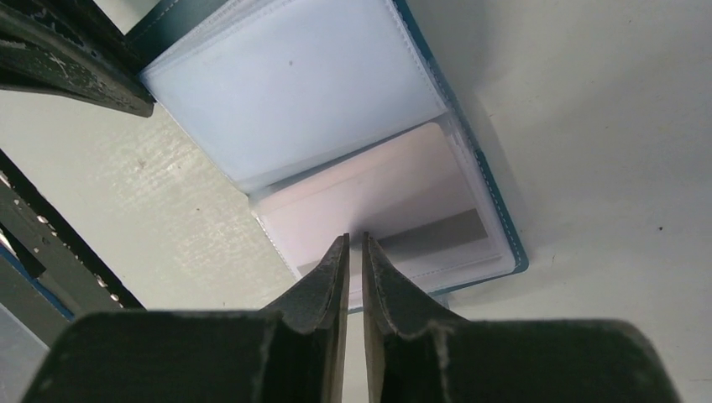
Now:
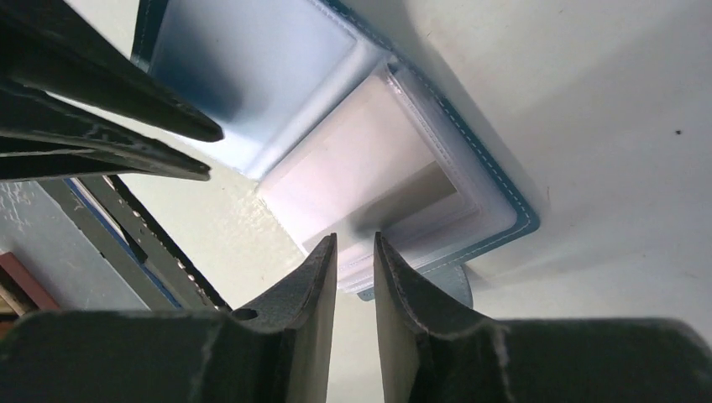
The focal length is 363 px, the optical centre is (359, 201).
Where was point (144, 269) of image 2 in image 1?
[36, 283]
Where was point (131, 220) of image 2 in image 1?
[30, 226]
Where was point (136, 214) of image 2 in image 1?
[41, 220]
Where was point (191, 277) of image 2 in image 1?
[115, 297]
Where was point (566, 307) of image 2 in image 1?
hidden
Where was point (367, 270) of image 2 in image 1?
hidden
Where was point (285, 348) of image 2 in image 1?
on the gripper
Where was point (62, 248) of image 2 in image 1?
out of view
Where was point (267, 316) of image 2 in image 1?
on the gripper
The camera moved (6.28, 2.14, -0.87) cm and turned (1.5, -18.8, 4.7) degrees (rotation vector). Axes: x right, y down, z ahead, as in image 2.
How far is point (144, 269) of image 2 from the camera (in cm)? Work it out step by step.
In image 1: (36, 283)
Lens distortion: small
Without the rotation = (36, 283) rotated by (-1.5, 18.8, -4.7) degrees = (211, 294)
Disparity in x = 211 - 144 = 67 px
Pixels from centre = 211 - 359 = -148 px
Depth = (focal length * move right - pixels from centre * move ahead) / disparity = (363 * 6.28 - (-148) * (-0.87)) / 67 = (2279.64 - 128.76) / 67 = 2150.88 / 67 = 32.1 cm
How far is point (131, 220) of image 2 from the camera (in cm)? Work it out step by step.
In image 1: (30, 226)
Lens distortion: small
Without the rotation = (30, 226) rotated by (-1.5, 18.8, -4.7) degrees = (204, 247)
Disparity in x = 204 - 131 = 73 px
Pixels from centre = 204 - 359 = -155 px
Depth = (focal length * move right - pixels from centre * move ahead) / disparity = (363 * 6.28 - (-155) * (-0.87)) / 73 = (2279.64 - 134.85) / 73 = 2144.79 / 73 = 29.4 cm
